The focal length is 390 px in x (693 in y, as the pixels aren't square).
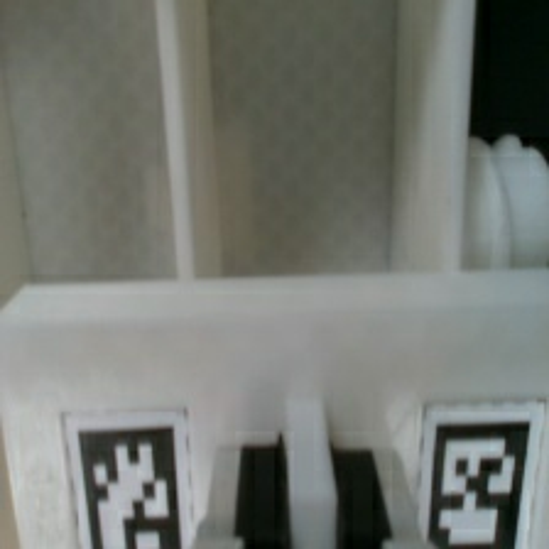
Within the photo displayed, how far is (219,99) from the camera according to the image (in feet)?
0.40

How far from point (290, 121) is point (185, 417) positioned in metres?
0.07

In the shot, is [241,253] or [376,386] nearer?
[376,386]

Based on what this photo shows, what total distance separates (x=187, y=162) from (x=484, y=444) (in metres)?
0.07

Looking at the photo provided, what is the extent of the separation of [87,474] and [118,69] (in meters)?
0.07

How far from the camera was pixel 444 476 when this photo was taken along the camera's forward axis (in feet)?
0.26

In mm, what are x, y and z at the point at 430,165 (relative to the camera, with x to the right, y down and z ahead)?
(37, -14, 95)

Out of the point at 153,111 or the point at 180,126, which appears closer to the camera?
the point at 180,126

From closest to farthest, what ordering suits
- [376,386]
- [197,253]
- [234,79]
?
[376,386]
[197,253]
[234,79]

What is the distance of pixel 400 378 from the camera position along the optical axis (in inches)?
2.90

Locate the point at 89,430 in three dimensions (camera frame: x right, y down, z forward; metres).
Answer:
(-0.036, 0.017, 0.073)

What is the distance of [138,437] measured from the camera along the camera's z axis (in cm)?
7.4

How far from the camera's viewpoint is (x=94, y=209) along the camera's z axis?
0.424ft

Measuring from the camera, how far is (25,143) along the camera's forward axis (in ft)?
0.41

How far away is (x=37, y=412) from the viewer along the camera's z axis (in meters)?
0.07

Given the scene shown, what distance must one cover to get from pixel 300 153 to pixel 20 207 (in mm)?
93

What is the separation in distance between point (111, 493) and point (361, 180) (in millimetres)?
89

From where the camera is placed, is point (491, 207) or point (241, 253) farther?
point (241, 253)

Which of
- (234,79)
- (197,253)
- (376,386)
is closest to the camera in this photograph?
(376,386)

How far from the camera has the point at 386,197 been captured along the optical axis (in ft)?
0.42

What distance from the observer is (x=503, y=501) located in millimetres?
79

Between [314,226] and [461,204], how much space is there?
0.177ft

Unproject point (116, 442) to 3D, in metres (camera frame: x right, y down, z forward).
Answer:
(-0.031, 0.018, 0.074)
